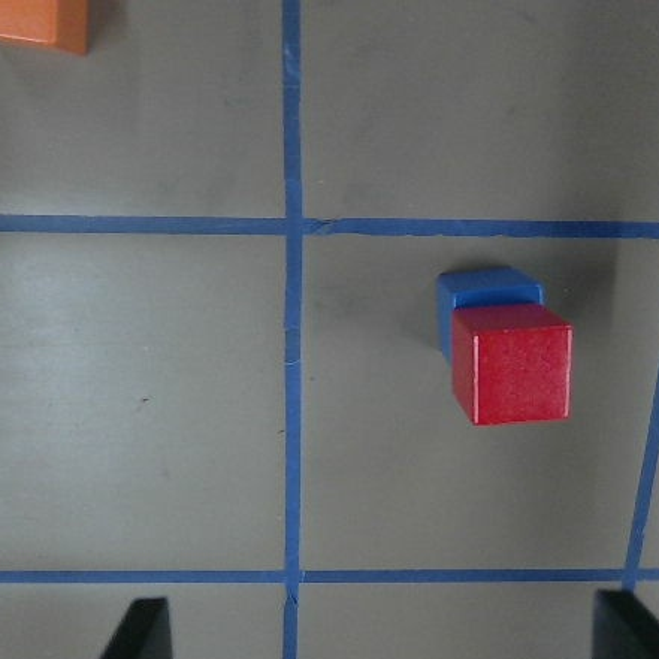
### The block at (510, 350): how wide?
Approximately 6.2 centimetres.

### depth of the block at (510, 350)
Approximately 34.0 centimetres.

